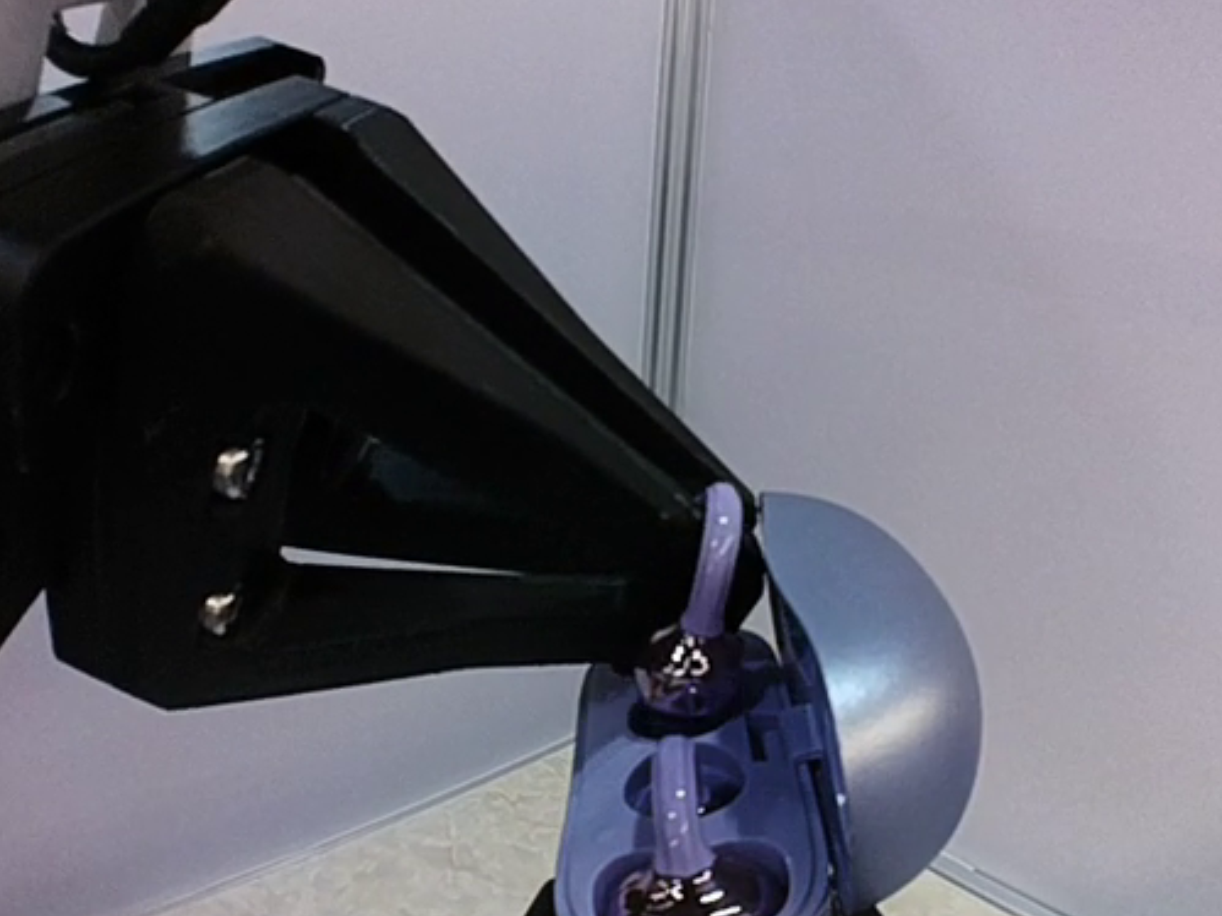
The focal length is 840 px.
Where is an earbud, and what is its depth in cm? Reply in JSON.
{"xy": [706, 581], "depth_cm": 9.5}
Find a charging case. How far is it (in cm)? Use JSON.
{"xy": [870, 684], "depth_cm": 7.2}
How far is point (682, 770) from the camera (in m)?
0.079
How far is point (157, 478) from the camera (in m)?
0.069
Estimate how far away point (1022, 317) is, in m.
0.548
